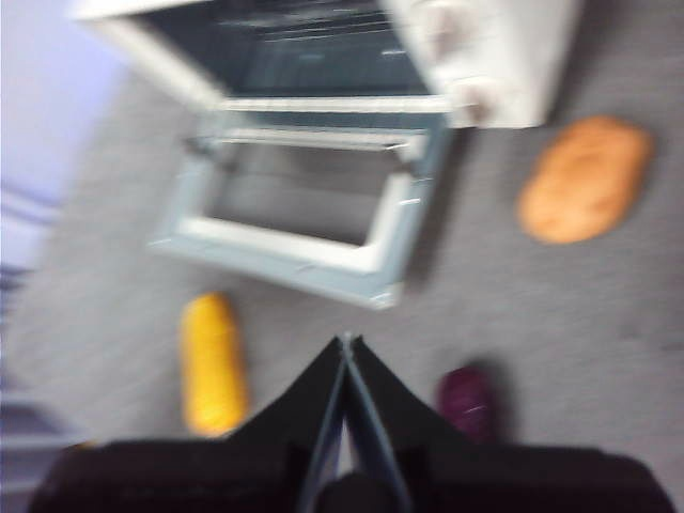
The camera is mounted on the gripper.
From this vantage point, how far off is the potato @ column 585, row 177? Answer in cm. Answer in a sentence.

The potato @ column 585, row 177 lies at roughly 30.9 cm from the camera.

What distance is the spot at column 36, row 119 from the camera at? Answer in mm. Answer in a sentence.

Seen from the camera, the spot at column 36, row 119 lies at a depth of 1226 mm.

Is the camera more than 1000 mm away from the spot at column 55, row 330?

no

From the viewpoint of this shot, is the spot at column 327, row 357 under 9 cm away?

no

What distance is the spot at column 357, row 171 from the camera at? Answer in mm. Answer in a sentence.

Measured from the camera, the spot at column 357, row 171 is 469 mm away.

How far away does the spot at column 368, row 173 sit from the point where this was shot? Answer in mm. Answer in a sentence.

The distance between the lens and the spot at column 368, row 173 is 462 mm.

